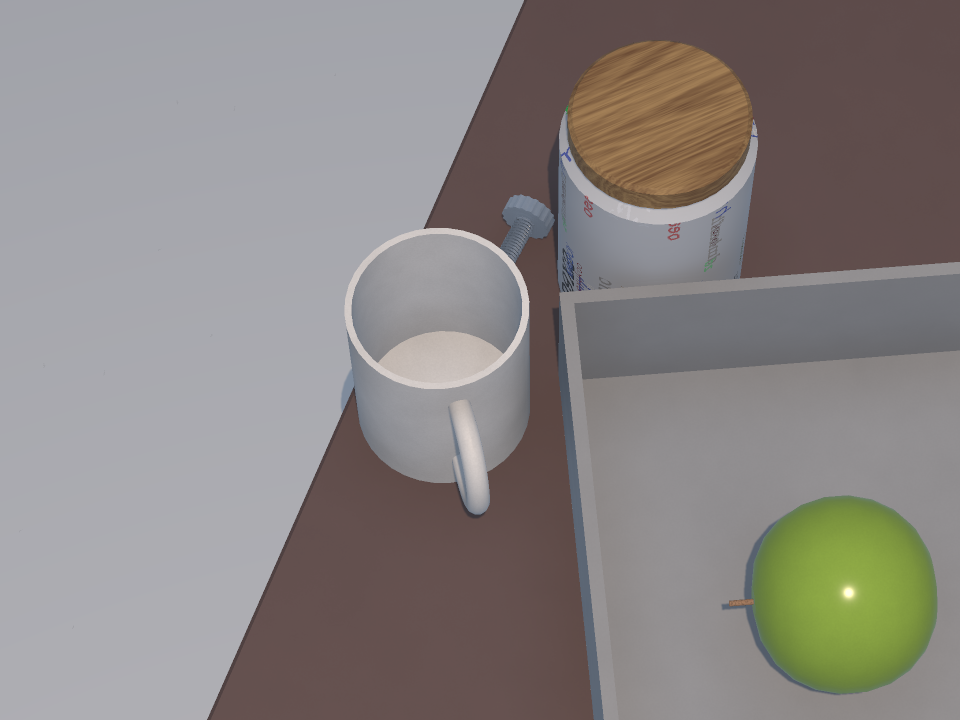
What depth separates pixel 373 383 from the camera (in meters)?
1.101

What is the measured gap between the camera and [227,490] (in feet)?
6.082

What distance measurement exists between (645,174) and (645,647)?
207mm

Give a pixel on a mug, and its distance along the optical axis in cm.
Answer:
(441,335), 119.3 cm

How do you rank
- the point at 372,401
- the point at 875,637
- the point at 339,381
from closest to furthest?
the point at 875,637
the point at 372,401
the point at 339,381

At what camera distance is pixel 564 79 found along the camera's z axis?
4.147 feet

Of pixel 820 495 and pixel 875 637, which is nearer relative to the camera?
pixel 875 637

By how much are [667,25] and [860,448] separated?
0.249 m

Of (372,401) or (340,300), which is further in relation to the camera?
(340,300)

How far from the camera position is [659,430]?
1.169m

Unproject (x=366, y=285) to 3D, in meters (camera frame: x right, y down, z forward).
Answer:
(-0.049, -0.032, 1.121)

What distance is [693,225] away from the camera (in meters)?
1.090

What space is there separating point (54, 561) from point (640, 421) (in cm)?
76.7

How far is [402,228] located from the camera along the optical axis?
195.4 cm

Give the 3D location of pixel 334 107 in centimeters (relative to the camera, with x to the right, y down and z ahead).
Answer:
(-11.3, -19.7, 200.8)

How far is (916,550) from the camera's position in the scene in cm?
106.1

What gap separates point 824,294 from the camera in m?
1.129

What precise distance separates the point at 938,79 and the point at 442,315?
0.279 metres
